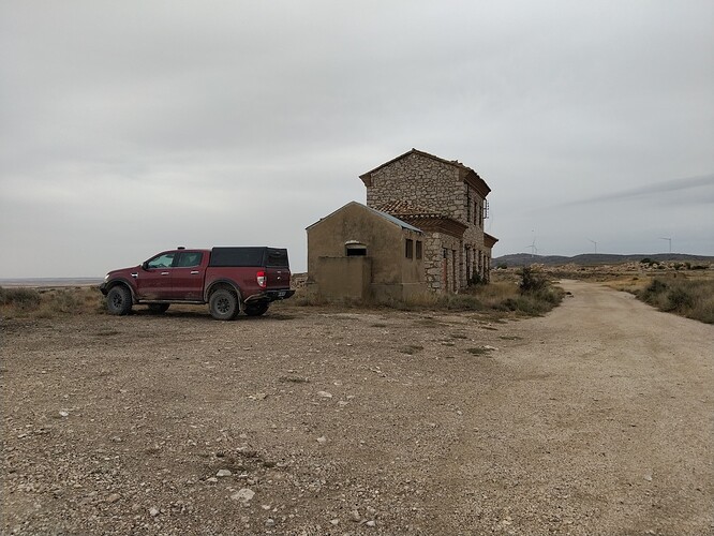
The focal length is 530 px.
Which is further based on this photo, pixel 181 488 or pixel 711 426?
pixel 711 426

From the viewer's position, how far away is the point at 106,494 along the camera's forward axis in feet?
12.6

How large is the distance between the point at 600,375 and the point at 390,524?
6.28 m

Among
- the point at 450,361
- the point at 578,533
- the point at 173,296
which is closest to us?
the point at 578,533

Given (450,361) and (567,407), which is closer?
(567,407)

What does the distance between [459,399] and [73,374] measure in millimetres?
5207

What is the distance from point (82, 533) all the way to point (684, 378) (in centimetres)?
868

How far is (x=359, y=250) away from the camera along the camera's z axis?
2122cm

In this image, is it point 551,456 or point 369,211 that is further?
point 369,211

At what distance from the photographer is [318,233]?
2166cm

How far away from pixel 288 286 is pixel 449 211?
1497 centimetres

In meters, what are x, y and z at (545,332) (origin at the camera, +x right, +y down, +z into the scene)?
(5.10, 1.76, 14.43)

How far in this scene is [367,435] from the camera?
17.6ft

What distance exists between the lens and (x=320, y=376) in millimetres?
7676

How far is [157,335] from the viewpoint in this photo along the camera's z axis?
11250 mm

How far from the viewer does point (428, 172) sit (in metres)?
28.7

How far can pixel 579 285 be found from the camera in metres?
51.1

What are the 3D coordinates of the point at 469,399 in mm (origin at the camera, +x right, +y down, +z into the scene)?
(1463, 1716, 6953)

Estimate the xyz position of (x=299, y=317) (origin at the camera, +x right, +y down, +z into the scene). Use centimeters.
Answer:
(-165, 143, 1530)

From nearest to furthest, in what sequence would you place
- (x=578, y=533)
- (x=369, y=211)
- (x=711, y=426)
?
(x=578, y=533) < (x=711, y=426) < (x=369, y=211)

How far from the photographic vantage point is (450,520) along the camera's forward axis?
3707mm

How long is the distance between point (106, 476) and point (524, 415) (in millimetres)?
4474

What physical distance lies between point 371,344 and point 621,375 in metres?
4.50
